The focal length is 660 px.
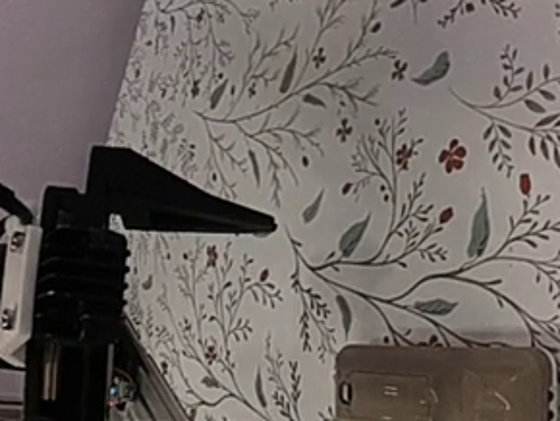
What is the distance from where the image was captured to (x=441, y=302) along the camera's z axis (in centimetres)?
31.2

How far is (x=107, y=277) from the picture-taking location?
0.192 metres

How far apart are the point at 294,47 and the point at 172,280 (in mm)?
241

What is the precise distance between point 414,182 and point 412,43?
7.9cm

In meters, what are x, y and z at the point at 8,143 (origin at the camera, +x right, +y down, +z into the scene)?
(-0.348, -0.079, 0.795)

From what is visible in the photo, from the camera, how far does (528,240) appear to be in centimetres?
27.2

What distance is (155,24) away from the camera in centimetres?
72.1

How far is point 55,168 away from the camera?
2.741ft

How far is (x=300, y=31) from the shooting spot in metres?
0.450

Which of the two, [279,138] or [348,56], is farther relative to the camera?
[279,138]

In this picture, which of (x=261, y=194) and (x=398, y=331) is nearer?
(x=398, y=331)

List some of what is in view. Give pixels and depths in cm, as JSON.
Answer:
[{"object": "remote", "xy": [447, 398], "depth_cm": 27.2}]

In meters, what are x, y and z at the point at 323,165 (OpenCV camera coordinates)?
(0.027, -0.028, 0.409)

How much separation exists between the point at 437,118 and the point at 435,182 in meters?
0.033

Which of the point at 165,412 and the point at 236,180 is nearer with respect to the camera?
the point at 236,180

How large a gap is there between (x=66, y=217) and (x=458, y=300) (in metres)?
0.179

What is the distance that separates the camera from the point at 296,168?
0.432 meters

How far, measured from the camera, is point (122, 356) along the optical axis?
25.59 inches
